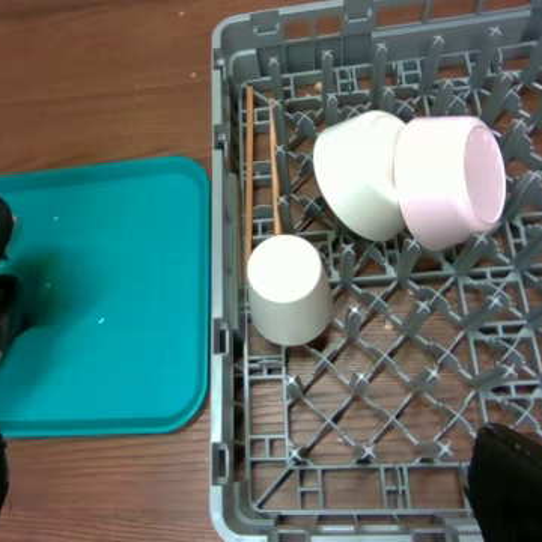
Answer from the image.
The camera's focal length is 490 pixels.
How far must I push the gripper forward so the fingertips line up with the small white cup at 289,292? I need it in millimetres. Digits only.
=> 250
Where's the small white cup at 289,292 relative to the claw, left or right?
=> right
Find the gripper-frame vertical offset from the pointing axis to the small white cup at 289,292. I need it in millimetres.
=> down by 95
